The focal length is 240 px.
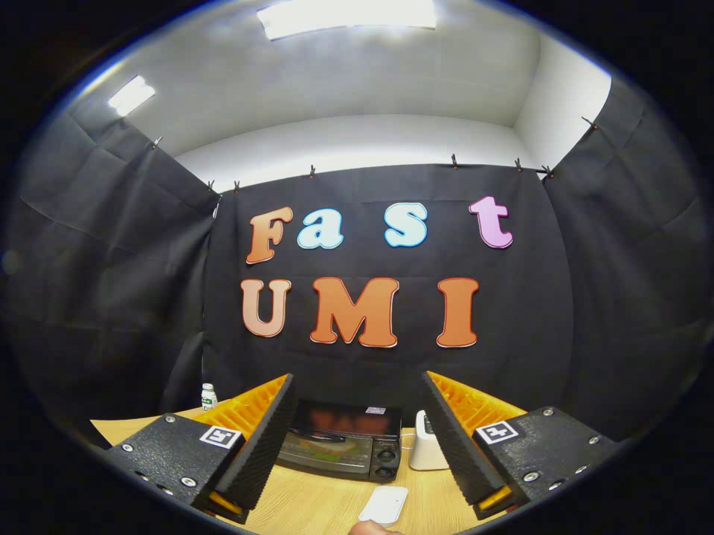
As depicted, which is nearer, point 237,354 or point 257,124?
point 237,354

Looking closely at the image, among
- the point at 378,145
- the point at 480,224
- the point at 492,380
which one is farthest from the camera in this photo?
the point at 378,145

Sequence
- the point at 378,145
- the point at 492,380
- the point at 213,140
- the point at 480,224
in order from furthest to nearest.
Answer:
the point at 213,140 → the point at 378,145 → the point at 480,224 → the point at 492,380

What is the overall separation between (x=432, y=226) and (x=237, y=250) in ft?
3.122

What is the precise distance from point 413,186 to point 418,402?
1066 millimetres

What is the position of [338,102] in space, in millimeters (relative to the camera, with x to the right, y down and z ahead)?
(-185, -1839, 1819)

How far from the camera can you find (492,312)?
0.808 meters

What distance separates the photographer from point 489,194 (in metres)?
0.998

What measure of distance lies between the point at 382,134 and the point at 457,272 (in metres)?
1.635

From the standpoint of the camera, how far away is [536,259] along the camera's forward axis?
833 millimetres

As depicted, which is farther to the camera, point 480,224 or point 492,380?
point 480,224

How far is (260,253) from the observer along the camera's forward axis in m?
1.104

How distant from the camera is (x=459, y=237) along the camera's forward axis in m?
0.942

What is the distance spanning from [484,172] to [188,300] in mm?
1691

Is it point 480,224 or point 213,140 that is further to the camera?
point 213,140

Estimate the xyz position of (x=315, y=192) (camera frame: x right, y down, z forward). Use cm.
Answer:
(-20.9, -43.6, 117.2)

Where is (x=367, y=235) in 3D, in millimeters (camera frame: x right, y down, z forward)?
(45, -157, 1018)

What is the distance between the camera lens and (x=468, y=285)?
863mm

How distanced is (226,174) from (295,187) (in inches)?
47.61

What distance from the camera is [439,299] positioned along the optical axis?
86.6 centimetres

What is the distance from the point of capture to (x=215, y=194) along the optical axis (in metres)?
1.282

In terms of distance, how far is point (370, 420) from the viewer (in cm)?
44.2

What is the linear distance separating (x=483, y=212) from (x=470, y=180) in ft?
0.754
